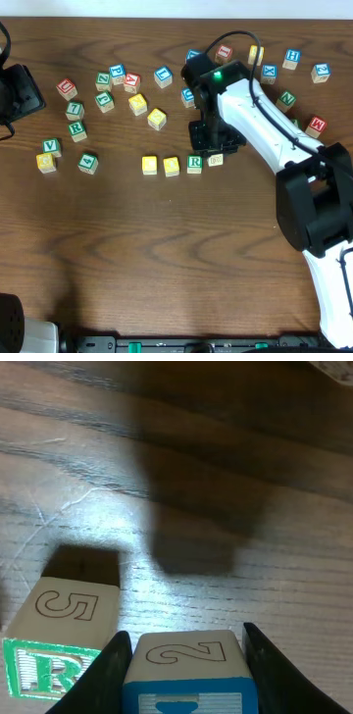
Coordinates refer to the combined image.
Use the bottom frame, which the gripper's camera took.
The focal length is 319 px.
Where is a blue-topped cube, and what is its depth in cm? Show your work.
Position in the image: (182, 689)
Edge pixels: (128, 671), (249, 671)
Size in the image = 249 - 128 = 121 px
True size ≈ 2.9 cm
Depth = focal length · true size / size in the image = 319 · 2.9 / 121 = 7.6 cm
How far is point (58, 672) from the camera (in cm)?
9.7
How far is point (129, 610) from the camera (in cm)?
12.5
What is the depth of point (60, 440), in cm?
9.4
